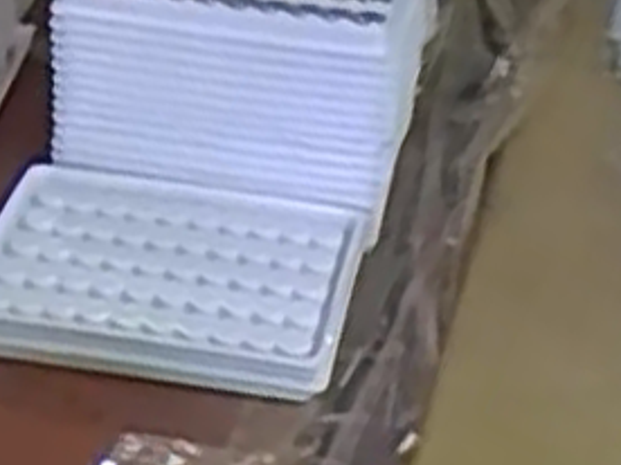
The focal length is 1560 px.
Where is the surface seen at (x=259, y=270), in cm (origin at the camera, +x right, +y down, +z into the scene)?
(-1.8, 1.3, 54.1)

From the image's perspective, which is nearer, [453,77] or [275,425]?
[275,425]

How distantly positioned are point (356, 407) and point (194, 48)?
0.487 feet

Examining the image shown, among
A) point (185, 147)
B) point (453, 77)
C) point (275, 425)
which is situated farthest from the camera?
point (453, 77)

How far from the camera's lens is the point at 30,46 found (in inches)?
27.15

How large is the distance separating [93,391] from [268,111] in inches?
4.87

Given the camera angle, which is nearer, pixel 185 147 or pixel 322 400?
pixel 322 400

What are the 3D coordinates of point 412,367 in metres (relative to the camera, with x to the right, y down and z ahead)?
(0.034, 0.045, 0.517)

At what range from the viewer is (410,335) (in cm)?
52.5

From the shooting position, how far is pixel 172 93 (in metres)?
0.565

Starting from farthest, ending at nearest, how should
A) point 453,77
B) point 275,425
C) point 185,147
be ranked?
1. point 453,77
2. point 185,147
3. point 275,425

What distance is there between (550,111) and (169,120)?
0.472 feet

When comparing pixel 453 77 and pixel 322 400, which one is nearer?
pixel 322 400

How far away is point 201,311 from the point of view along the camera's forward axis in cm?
52.3

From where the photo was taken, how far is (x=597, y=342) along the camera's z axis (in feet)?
1.577

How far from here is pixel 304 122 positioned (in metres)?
0.562

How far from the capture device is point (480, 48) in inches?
25.79

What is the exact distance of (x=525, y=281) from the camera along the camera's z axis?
1.640 ft

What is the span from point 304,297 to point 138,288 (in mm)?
57

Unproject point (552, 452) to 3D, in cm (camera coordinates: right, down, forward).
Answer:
(6.9, 6.3, 44.7)

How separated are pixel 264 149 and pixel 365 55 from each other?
0.164 feet

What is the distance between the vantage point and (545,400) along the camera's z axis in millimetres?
464

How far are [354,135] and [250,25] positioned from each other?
0.054 m
